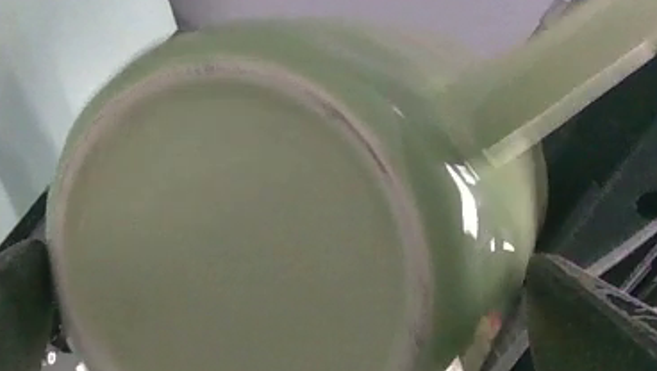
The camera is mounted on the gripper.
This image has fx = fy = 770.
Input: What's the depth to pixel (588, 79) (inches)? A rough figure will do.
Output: About 5 in
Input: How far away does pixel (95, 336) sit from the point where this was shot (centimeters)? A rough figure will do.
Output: About 13 cm
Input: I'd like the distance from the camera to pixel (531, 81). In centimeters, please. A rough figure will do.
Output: About 13 cm
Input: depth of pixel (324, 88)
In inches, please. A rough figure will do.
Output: About 4 in
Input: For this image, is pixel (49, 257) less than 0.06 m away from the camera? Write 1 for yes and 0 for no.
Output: 0
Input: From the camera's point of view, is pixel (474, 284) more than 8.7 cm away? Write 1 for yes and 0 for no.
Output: 1
